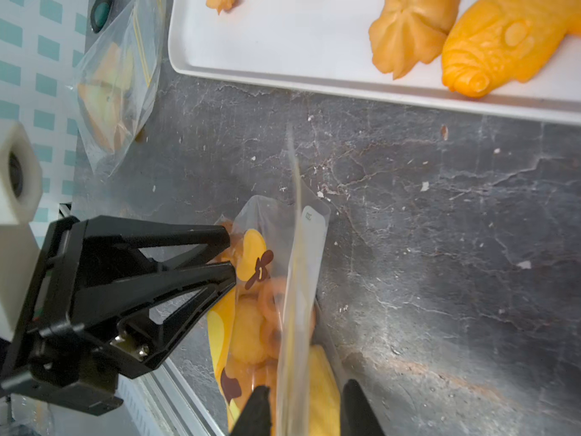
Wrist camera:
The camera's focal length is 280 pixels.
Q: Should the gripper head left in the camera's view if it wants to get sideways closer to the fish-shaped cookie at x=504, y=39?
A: No
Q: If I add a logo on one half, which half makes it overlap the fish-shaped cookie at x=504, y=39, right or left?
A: Right
